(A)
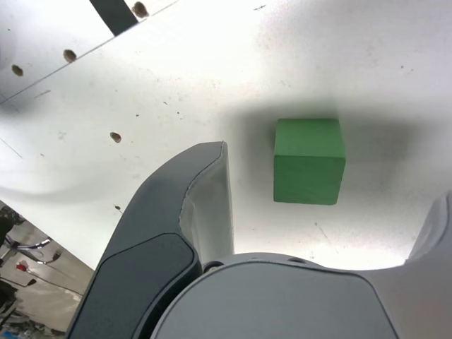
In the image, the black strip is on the left.
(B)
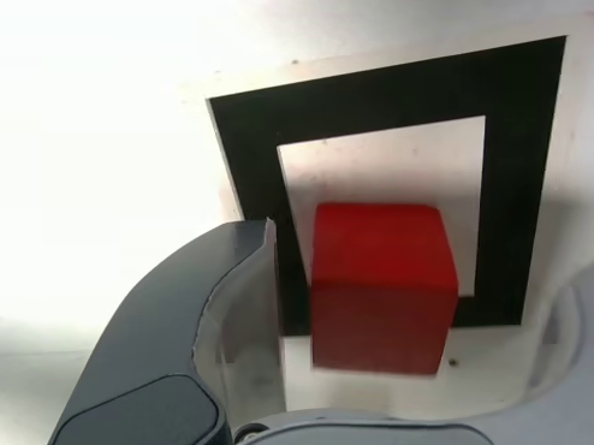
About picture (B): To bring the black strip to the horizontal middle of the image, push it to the left.
